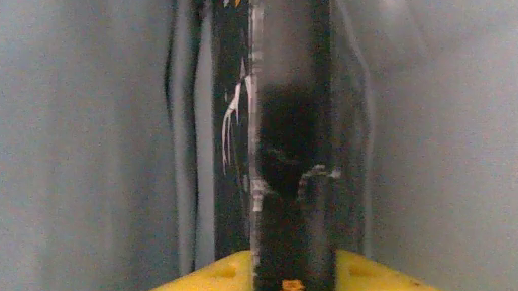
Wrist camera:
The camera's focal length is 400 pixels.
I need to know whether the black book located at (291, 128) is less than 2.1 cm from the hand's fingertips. nope
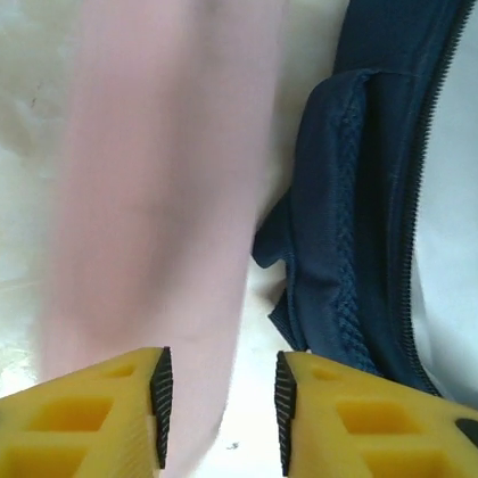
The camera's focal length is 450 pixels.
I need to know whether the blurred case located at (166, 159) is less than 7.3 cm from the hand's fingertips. nope
